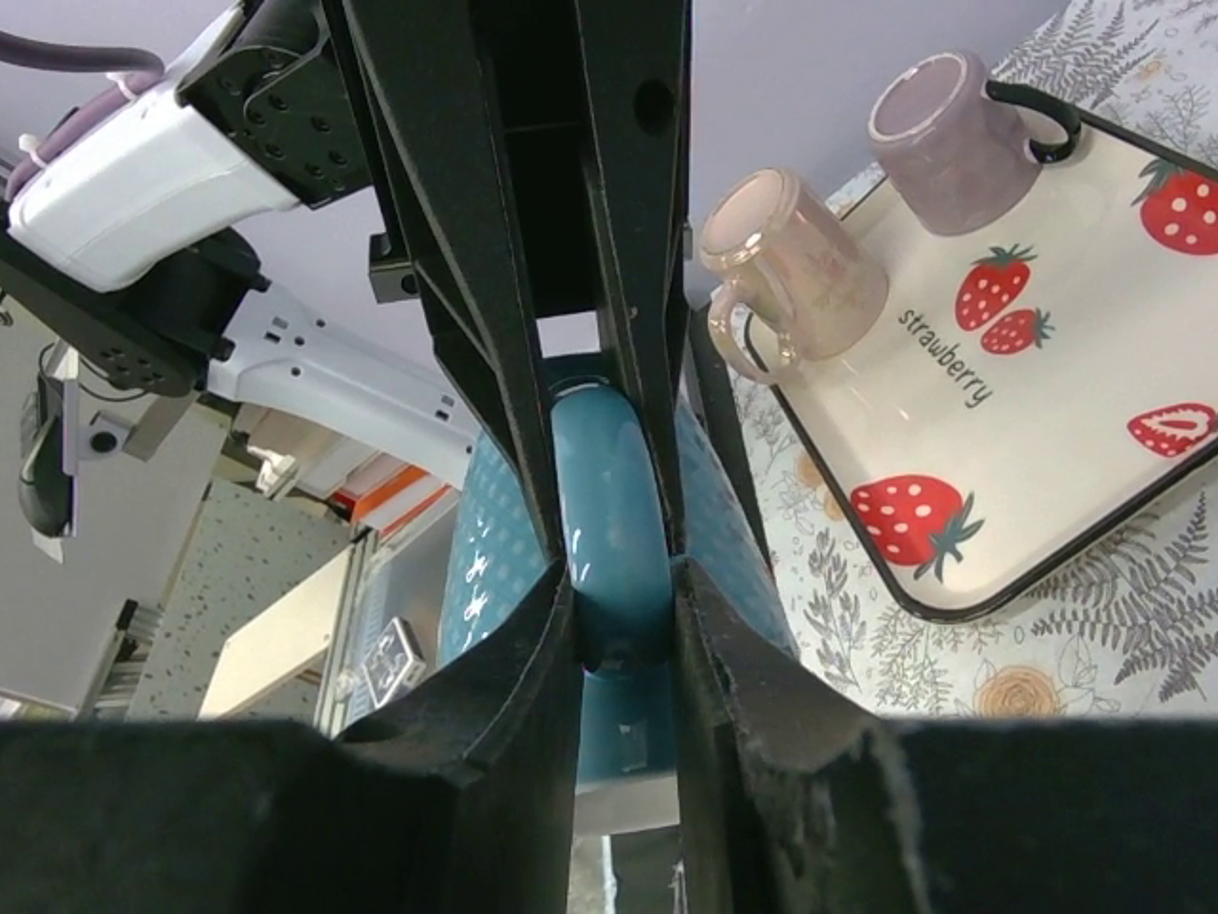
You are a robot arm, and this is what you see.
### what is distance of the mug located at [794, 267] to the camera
54.5 cm.

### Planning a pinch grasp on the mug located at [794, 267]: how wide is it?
13.3 cm.

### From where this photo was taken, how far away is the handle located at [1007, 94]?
50.7 cm.

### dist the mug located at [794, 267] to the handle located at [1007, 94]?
16.5 cm.

